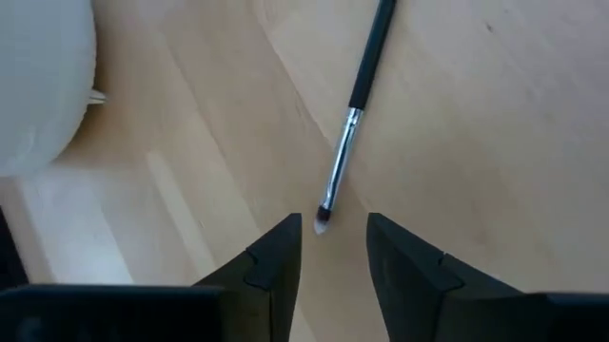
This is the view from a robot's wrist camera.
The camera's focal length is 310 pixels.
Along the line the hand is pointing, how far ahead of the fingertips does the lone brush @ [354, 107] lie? 0.031 meters
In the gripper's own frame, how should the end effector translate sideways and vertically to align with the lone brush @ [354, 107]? right by 0.009 meters, up by 0.038 meters
